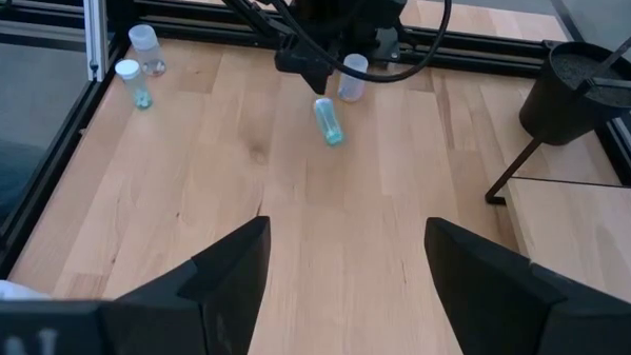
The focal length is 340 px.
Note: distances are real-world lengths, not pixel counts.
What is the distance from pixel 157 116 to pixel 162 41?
158mm

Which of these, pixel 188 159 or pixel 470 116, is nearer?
pixel 188 159

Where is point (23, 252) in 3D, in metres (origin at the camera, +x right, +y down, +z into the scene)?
(-0.302, 0.077, 0.349)

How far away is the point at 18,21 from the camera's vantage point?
1.781ft

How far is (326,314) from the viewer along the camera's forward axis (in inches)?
13.44

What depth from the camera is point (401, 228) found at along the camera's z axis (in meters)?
0.399

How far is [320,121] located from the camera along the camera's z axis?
46.3 cm

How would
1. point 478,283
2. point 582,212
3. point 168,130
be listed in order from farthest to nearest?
point 168,130 > point 582,212 > point 478,283

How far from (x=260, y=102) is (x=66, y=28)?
35.4cm

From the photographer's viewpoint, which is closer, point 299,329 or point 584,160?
point 299,329

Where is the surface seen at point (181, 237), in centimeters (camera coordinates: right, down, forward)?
(-14.5, 6.5, 37.1)

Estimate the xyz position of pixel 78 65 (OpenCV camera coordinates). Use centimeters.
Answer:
(-37.5, -17.7, 53.5)

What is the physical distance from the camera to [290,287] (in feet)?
1.158

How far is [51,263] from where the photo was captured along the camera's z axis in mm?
345

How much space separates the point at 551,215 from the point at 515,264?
36.8 cm

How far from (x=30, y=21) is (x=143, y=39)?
0.802 ft

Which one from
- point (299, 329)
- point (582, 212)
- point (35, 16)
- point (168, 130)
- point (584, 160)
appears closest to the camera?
point (299, 329)

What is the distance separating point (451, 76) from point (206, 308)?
0.575m

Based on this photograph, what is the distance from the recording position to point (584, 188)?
395 mm

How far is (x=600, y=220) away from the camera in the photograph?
1.222 feet

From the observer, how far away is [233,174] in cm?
41.8

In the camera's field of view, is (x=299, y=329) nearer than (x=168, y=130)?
Yes

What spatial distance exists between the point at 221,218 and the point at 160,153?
12.3 cm
